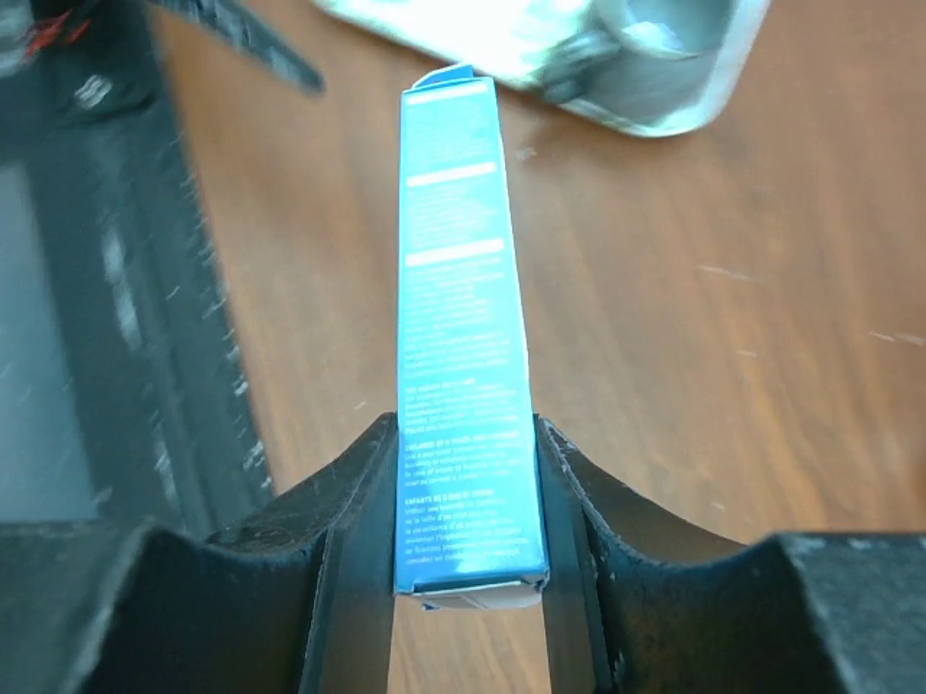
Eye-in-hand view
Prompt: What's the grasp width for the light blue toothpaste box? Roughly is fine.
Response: 3 cm

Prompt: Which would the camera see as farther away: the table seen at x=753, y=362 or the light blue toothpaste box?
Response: the table

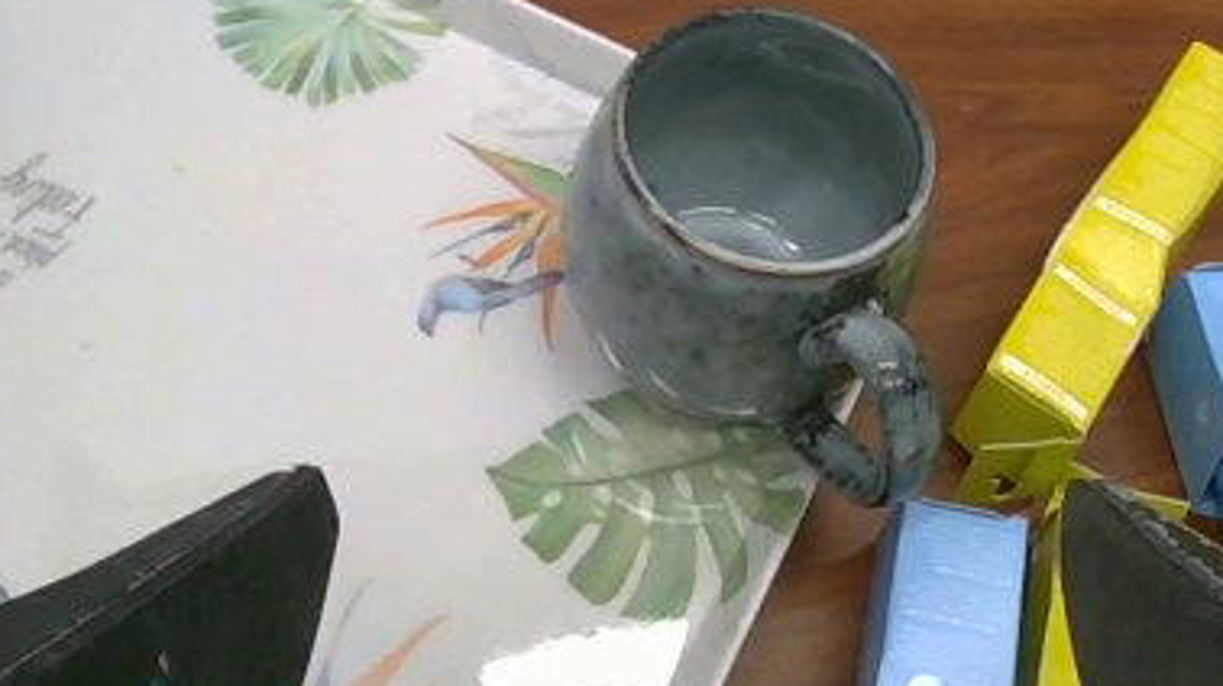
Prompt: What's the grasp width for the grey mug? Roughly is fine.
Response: 9 cm

